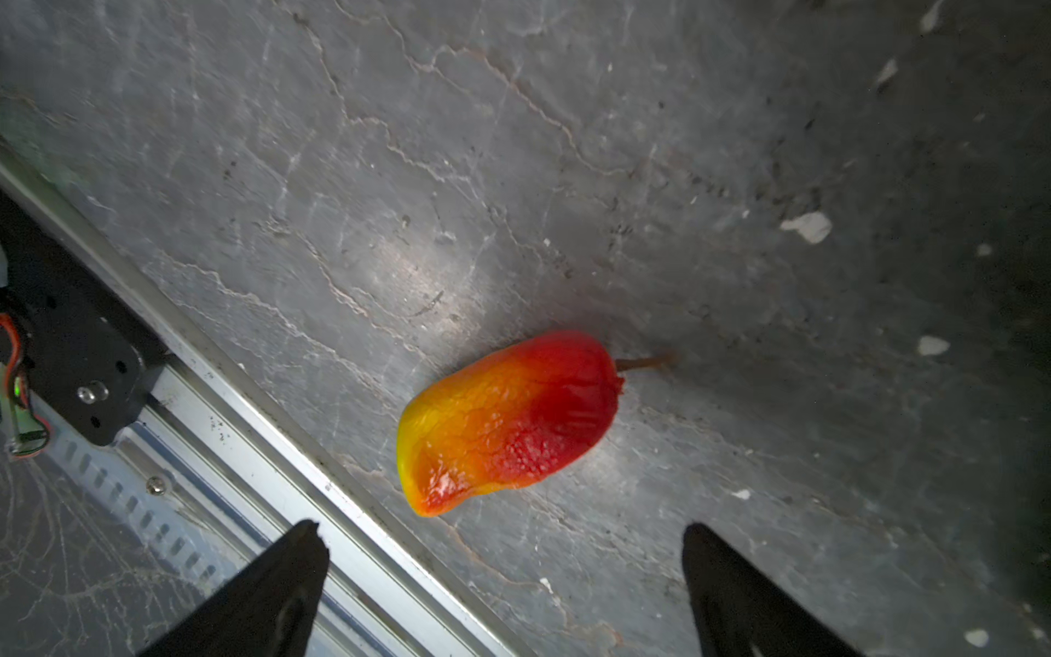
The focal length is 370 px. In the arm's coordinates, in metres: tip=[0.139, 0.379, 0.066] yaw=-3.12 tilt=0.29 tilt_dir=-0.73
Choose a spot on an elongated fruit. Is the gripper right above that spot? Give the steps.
Elongated fruit: pixel (516, 416)
Spot straight below the gripper: (521, 483)
Error right in the image ≈ -0.002 m
Error up in the image ≈ 0.021 m
Image right, in the arm's axes = (cos(yaw), sin(yaw)) = (cos(-3.12), sin(-3.12)) = (-1.000, -0.022)
Image up, in the arm's axes = (-sin(yaw), cos(yaw)) = (0.022, -1.000)
Move = error right × image right + error up × image up = -0.002 × (-1.000, -0.022) + 0.021 × (0.022, -1.000) = (0.002, -0.021) m
Goal = tip + move = (0.139, 0.379) + (0.002, -0.021) = (0.141, 0.358) m
Distance to move = √(0.002² + (-0.021)²) = 0.021 m
Lined up (within 0.02 m)? 0.021 ≥ 0.02, so no
